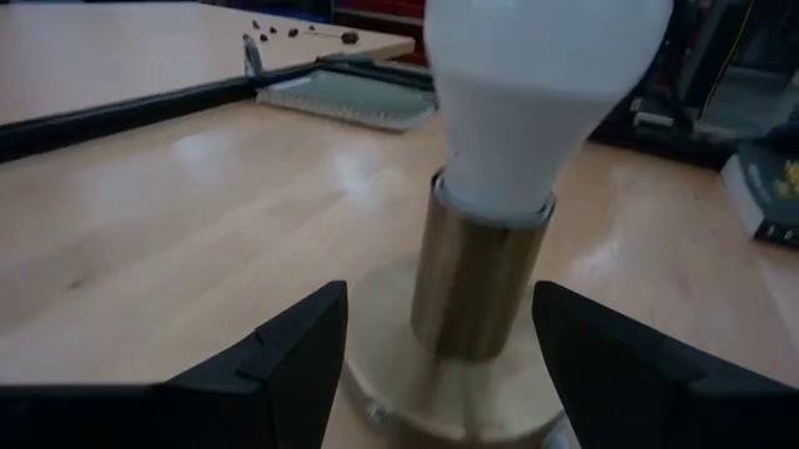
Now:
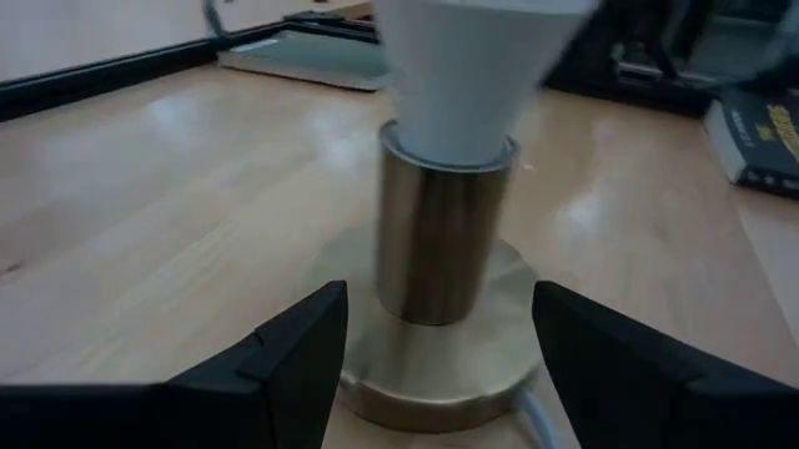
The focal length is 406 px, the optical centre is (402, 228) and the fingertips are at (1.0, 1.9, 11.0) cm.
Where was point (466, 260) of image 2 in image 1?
[501, 301]
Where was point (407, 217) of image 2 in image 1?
[449, 263]
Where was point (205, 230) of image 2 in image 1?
[241, 263]
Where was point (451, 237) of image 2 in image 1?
[489, 279]
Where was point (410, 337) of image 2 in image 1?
[441, 370]
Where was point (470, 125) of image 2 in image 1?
[516, 178]
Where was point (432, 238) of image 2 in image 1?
[472, 280]
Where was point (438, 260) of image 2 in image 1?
[475, 300]
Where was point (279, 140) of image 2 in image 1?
[313, 176]
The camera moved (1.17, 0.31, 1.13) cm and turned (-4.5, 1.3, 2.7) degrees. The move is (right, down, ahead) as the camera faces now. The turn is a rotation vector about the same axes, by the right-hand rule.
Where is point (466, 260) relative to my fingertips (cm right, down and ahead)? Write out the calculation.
Same point in image 1: (501, 301)
Lens distortion: small
Corrected for the turn = (501, 301) rotated by (4.5, -1.3, -2.7) degrees = (493, 264)
Disparity in x = 493 - 466 = 27 px
Pixels from centre = 493 - 402 = 91 px
Depth = (focal length · move right - pixels from centre · move ahead) / disparity = (406 · 1.17 - 91 · 1.13) / 27 = (475.02 - 102.83) / 27 = 372.19 / 27 = 13.8 cm
Right of the camera = (x - centre x) · depth / focal length = (466 - 402) · 13.8 / 406 = 2.2 cm
Down from the camera = (y - centre y) · depth / focal length = (260 - 228) · 13.8 / 406 = 1.1 cm
From the fingertips = (right, down, depth) - fingertips = (2.2, 1.1, 13.8) - (1.0, 1.9, 11.0) = (1.2, -0.8, 2.8) cm
If I closed now, would that point be between the fingertips? no
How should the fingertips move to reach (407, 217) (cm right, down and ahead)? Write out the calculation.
Same point in image 1: (449, 263)
Lens distortion: small
Corrected for the turn = (449, 263) rotated by (4.5, -1.3, -2.7) degrees = (440, 229)
Disparity in x = 440 - 407 = 33 px
Pixels from centre = 440 - 402 = 38 px
Depth = (focal length · move right - pixels from centre · move ahead) / disparity = (406 · 1.17 - 38 · 1.13) / 33 = (475.02 - 42.94) / 33 = 432.08 / 33 = 13.1 cm
Right of the camera = (x - centre x) · depth / focal length = (407 - 402) · 13.1 / 406 = 0.2 cm
Down from the camera = (y - centre y) · depth / focal length = (217 - 228) · 13.1 / 406 = -0.4 cm
From the fingertips = (right, down, depth) - fingertips = (0.2, -0.4, 13.1) - (1.0, 1.9, 11.0) = (-0.8, -2.3, 2.1) cm
If I closed now, would that point be between the fingertips? no
